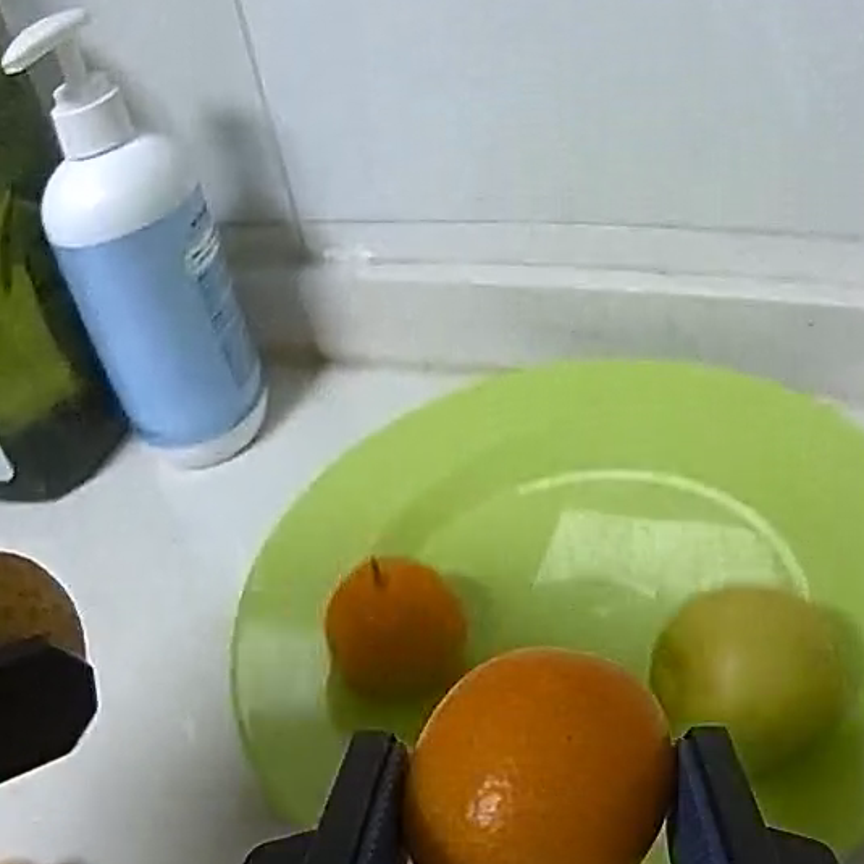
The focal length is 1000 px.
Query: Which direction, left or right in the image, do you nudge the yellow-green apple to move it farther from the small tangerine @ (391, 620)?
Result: right
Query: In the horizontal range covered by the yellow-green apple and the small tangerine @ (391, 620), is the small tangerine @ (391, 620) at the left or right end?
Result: left
